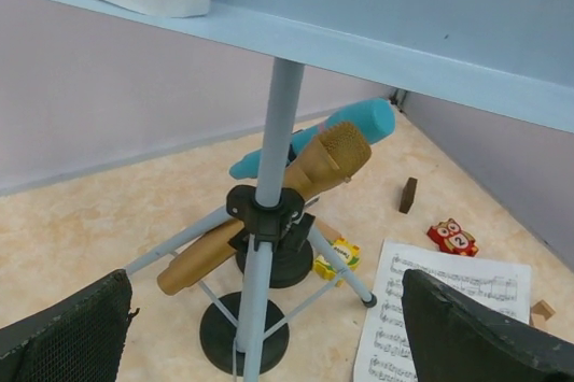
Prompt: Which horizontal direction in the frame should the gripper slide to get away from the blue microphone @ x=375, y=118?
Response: left

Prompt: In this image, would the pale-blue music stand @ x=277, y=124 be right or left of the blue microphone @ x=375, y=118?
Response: left

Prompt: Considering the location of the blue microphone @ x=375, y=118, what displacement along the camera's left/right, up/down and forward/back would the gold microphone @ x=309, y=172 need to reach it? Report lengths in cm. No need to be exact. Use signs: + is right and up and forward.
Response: (6, 5, 4)

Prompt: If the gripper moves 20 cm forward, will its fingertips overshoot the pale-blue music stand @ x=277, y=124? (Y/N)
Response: Y.

